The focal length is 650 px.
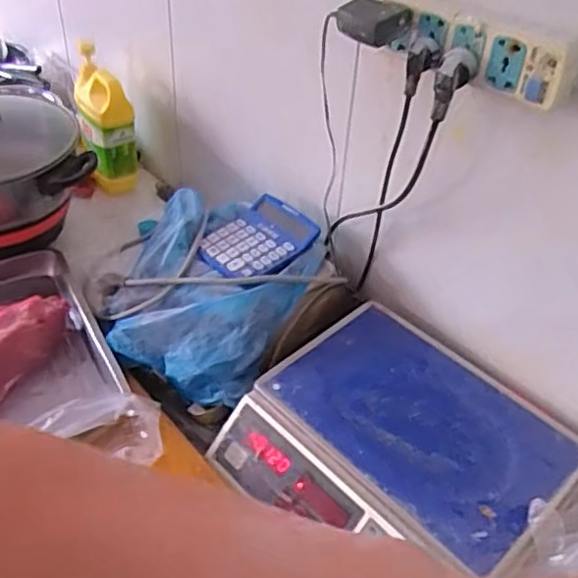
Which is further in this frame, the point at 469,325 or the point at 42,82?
the point at 42,82

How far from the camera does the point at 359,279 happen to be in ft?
3.13

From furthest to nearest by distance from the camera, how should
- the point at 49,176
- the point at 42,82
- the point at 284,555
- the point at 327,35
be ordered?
1. the point at 42,82
2. the point at 49,176
3. the point at 327,35
4. the point at 284,555

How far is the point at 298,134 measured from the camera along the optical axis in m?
1.39

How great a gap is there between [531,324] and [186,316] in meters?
0.42

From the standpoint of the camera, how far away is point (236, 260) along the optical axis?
0.88 m

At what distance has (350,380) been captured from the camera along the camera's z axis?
0.81 m

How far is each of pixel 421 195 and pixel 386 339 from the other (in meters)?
0.19

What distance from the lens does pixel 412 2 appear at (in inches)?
27.33

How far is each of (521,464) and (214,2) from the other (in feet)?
3.13

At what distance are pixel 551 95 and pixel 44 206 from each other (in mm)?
711

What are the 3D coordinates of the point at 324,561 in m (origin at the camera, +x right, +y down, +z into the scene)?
(0.013, 0.104, 0.258)

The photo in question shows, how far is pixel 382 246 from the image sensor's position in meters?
0.91

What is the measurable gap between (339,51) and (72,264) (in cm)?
56.6

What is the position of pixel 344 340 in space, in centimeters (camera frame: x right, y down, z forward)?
(7.2, 6.6, 86.5)

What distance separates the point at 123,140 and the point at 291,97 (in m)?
0.40

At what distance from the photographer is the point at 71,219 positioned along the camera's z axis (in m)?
1.19

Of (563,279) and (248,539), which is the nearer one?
(248,539)

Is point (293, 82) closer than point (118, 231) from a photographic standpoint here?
No

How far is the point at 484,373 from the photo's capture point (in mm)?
854

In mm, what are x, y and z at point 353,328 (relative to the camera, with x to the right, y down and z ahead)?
(86, 52, 886)

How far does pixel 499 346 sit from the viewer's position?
2.786 feet

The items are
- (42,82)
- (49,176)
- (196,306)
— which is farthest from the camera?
(42,82)
